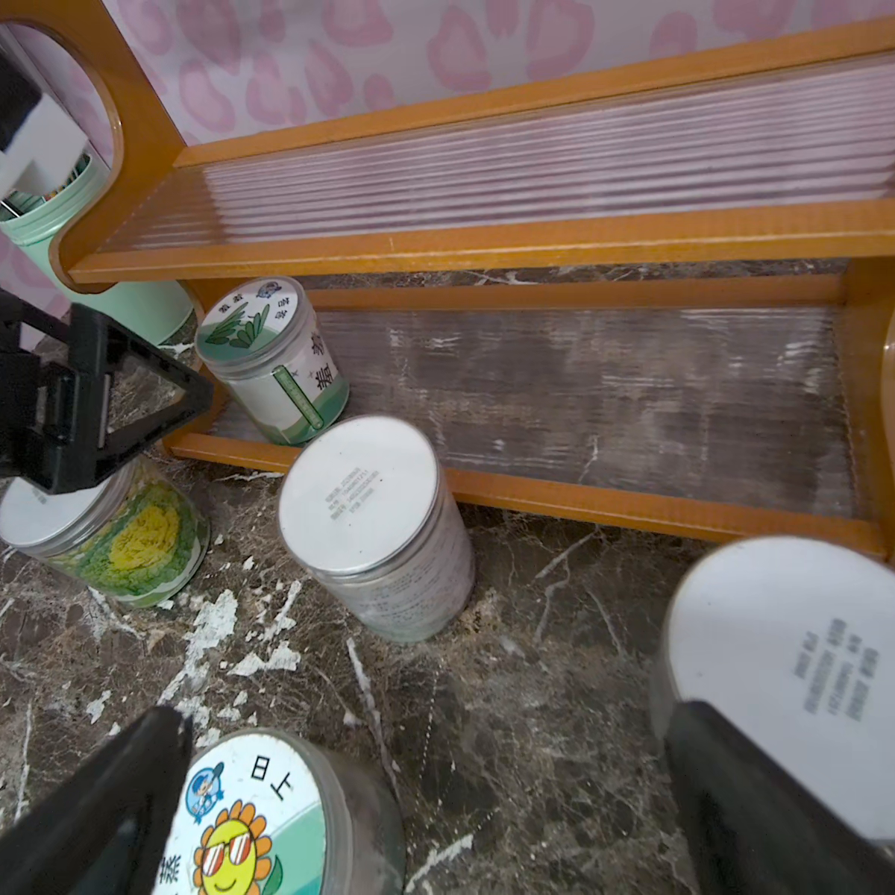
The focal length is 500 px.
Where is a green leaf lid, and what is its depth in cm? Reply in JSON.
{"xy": [264, 345], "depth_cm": 32.7}
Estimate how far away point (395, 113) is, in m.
0.33
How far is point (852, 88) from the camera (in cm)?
21.9
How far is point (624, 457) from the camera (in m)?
0.32
